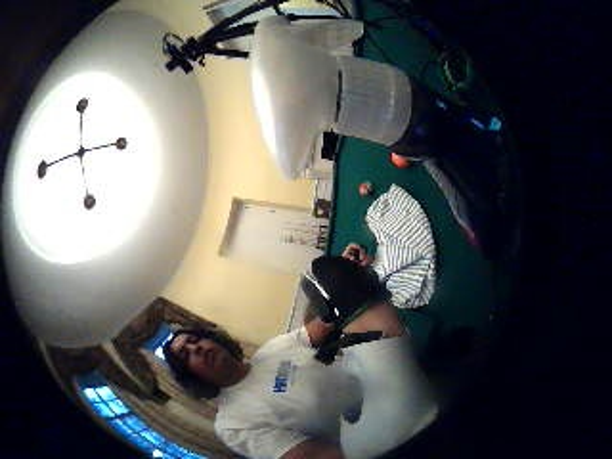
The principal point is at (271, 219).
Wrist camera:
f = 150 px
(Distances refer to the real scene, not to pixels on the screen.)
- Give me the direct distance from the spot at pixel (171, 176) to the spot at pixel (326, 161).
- 11.7 ft
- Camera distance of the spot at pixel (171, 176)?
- 9.7 ft
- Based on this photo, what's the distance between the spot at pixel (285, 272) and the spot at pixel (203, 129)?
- 13.6 ft
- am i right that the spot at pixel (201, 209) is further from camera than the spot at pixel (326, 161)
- yes
